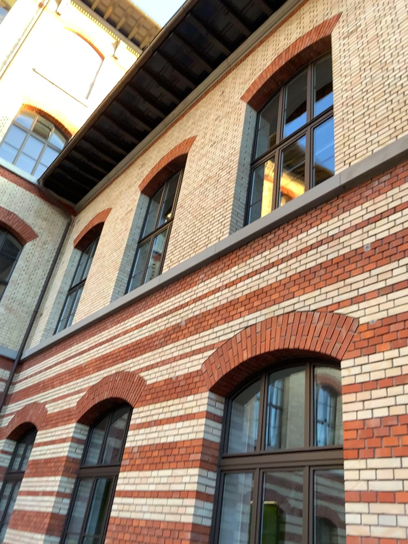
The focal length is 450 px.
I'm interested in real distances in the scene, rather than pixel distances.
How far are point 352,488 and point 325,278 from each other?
1.87 m

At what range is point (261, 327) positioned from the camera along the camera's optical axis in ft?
15.9

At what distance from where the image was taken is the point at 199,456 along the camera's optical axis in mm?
4695

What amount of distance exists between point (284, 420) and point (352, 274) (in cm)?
154

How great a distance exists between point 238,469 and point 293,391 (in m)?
0.97

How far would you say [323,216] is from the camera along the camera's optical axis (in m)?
4.78

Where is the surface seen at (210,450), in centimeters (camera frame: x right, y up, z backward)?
(7, -189, -466)

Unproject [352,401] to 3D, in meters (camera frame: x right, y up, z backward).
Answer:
(1.17, -1.06, -3.54)

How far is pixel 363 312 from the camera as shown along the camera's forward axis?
383cm

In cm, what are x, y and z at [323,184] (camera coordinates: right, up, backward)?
(128, 87, -485)

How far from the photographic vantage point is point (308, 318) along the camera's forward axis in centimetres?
434

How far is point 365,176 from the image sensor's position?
4.49 meters

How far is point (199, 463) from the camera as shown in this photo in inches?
184

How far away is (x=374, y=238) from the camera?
4.05m

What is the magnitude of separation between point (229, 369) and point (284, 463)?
3.65 ft

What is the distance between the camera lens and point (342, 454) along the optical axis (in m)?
3.41
